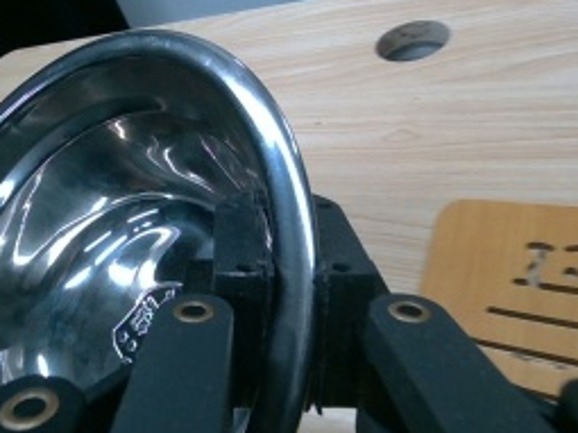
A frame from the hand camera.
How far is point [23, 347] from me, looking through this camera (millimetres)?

139 millimetres.

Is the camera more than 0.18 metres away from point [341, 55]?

Yes.

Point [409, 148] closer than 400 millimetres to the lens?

Yes.

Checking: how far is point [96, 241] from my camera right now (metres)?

0.145 metres.

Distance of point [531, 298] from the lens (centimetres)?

20.9 centimetres.

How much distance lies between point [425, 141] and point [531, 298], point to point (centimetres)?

10.7 centimetres.

